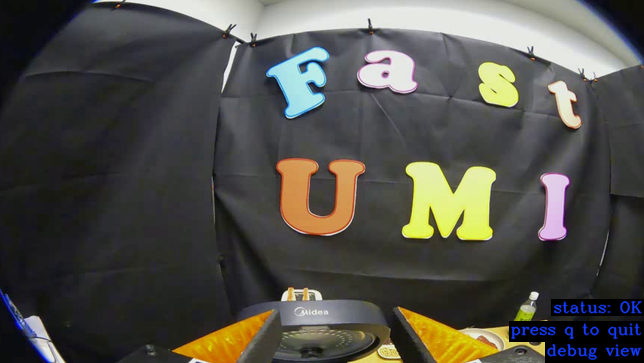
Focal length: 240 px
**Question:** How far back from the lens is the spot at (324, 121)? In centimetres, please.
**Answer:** 86.7 centimetres

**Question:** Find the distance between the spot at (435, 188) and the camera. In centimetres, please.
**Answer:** 73.6 centimetres

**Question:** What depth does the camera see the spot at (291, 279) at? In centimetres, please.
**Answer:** 82.5 centimetres

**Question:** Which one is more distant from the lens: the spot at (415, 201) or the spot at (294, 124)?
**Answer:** The spot at (294, 124)

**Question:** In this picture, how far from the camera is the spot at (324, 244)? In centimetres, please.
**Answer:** 82.4 centimetres

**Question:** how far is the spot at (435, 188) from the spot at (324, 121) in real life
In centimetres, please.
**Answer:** 48.6 centimetres

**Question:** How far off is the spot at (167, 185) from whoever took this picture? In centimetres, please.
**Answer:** 70.1 centimetres

